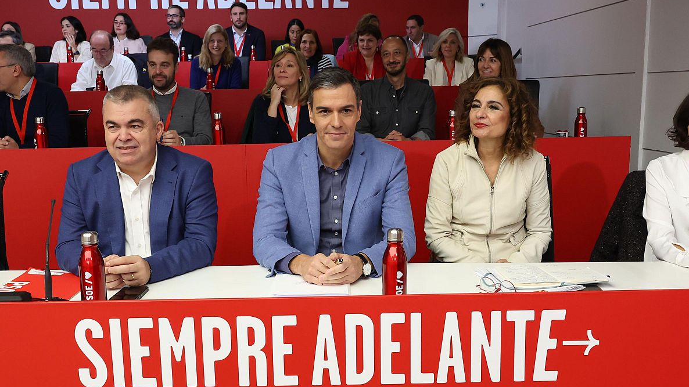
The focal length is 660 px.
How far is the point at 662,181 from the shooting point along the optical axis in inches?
95.4

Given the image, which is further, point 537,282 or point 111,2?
point 111,2

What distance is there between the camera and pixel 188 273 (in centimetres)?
194

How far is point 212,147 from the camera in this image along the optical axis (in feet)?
11.0

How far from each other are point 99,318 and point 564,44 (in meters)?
5.95

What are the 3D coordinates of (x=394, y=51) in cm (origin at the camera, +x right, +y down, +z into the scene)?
(35, -100, 471)

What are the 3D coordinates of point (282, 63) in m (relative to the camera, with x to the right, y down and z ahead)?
(-0.40, -0.83, 4.22)

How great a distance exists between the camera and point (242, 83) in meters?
6.17

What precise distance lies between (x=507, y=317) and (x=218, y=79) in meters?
4.89

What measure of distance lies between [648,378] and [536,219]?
113cm

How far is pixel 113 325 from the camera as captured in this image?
143 cm

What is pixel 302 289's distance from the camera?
5.64 ft

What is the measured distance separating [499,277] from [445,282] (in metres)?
0.14

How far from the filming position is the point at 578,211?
3.65 metres

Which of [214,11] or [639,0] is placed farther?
[214,11]

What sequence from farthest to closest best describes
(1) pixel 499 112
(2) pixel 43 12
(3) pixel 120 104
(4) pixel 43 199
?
(2) pixel 43 12, (4) pixel 43 199, (1) pixel 499 112, (3) pixel 120 104

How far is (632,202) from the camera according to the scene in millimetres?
2523

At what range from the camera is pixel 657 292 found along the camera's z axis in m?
1.51

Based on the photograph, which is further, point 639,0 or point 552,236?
point 639,0

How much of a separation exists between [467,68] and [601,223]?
3341mm

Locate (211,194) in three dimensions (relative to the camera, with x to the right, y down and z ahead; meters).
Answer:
(-0.47, 0.00, 2.30)

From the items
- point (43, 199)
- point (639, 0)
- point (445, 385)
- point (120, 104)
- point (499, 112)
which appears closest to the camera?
point (445, 385)

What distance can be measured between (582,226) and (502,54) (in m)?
1.73
